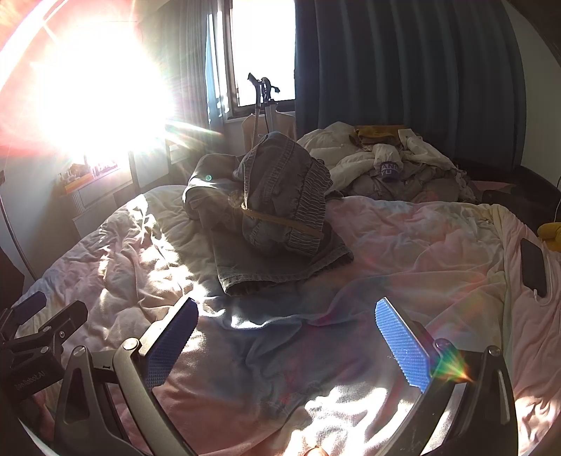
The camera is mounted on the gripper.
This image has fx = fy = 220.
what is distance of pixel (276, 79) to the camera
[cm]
~135 cm.
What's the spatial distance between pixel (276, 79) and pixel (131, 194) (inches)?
~53 in.
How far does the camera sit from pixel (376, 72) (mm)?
~959 mm.
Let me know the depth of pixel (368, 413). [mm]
~148 mm.
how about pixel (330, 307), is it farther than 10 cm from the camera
Yep.
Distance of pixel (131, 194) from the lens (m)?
~1.18 m.
